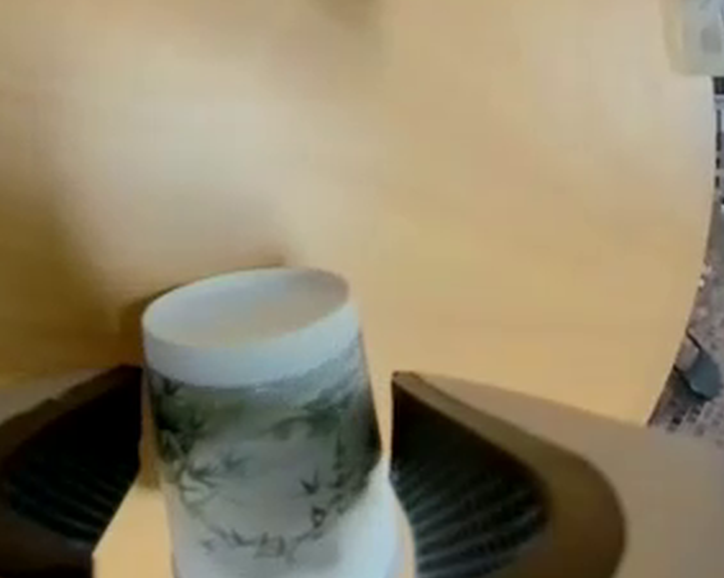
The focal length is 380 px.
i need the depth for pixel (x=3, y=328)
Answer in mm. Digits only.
86

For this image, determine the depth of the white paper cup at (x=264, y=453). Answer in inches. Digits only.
2.8

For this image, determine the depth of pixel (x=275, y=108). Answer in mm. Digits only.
110

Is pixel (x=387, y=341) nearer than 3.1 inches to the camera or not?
no

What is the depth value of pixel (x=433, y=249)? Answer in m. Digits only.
0.171

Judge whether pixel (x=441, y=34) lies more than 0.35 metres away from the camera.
no

